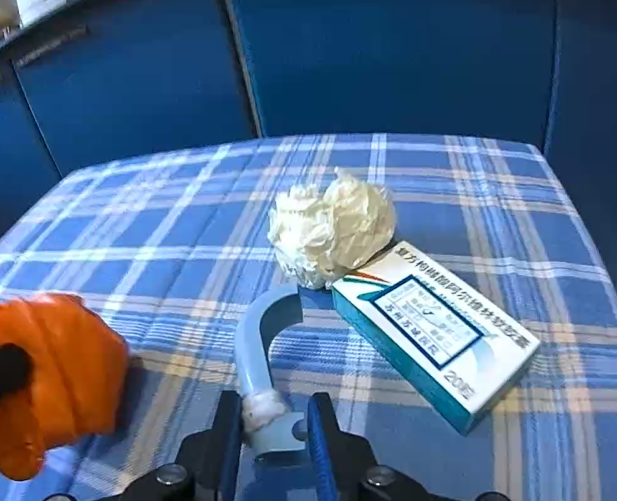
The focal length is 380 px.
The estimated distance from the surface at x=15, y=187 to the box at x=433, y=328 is 78.3 cm.
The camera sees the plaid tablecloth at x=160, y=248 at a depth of 25.5 cm.
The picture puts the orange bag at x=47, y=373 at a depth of 11.7 cm.
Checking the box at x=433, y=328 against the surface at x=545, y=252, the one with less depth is the box at x=433, y=328.
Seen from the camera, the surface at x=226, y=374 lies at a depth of 16.8 cm.
